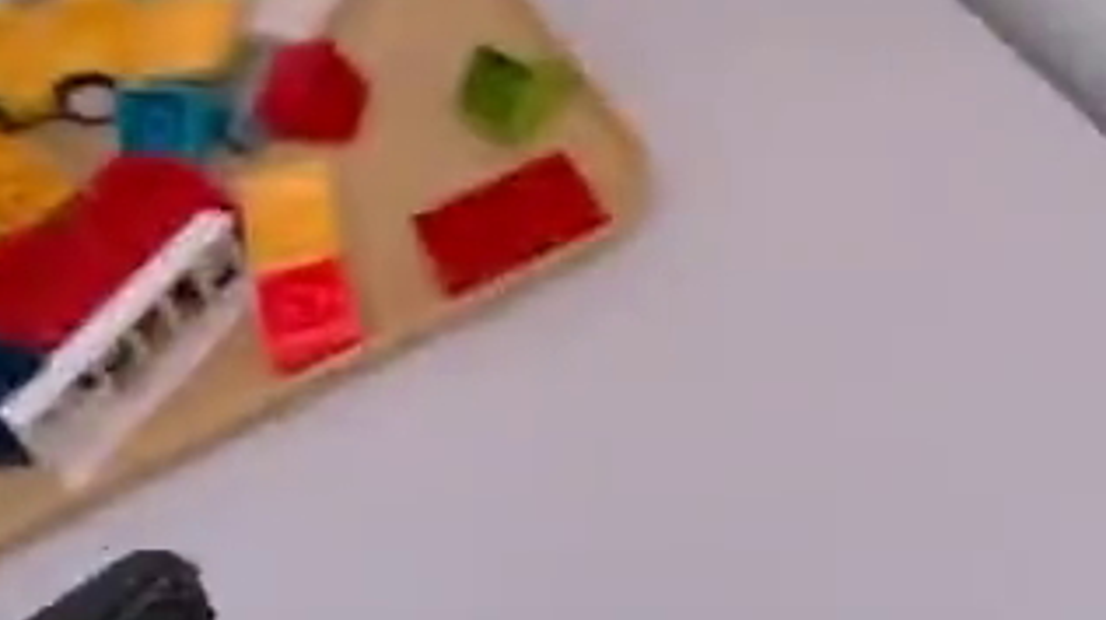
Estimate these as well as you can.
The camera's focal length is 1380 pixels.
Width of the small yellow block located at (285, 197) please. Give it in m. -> Roughly 0.034 metres
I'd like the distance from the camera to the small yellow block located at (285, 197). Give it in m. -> Roughly 0.521 metres
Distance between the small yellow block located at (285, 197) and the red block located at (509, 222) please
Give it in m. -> Roughly 0.087 metres
